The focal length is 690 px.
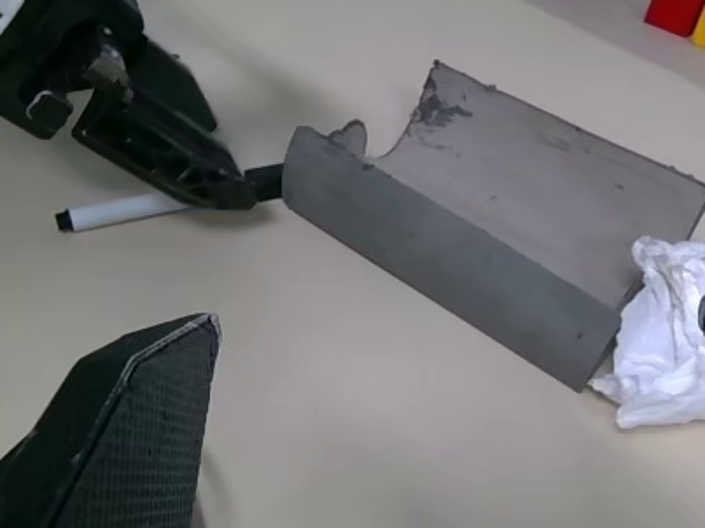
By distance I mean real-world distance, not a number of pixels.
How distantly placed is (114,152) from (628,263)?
227 mm

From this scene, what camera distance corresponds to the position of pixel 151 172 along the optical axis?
0.918 ft

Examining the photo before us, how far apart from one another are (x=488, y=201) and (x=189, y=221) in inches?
5.64

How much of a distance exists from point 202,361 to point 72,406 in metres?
0.024

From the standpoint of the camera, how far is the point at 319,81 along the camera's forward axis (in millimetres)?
417

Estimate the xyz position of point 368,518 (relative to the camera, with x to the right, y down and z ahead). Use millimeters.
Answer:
(5, 76, 206)

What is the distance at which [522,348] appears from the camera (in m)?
0.264

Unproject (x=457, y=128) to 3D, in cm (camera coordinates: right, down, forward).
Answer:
(5.4, -6.9, 35.3)

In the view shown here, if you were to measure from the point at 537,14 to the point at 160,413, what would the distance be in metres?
0.551

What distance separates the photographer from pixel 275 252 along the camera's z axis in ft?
0.971

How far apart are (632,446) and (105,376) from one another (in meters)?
0.213

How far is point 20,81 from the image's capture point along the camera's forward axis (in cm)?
25.3

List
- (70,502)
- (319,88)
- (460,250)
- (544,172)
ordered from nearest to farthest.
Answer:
(70,502)
(460,250)
(544,172)
(319,88)

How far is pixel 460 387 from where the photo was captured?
251 millimetres

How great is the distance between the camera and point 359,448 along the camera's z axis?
225 millimetres

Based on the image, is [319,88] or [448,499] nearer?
[448,499]

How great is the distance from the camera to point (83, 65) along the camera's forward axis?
248mm

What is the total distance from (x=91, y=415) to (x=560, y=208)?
29.1 centimetres

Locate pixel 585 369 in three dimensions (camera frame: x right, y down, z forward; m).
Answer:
(0.085, 0.038, 0.247)

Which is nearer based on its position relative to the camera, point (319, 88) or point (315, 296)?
point (315, 296)

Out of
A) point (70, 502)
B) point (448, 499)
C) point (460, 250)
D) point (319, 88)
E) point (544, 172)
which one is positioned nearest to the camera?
point (70, 502)

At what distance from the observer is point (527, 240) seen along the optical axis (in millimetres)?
323

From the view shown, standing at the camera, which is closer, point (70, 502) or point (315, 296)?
point (70, 502)
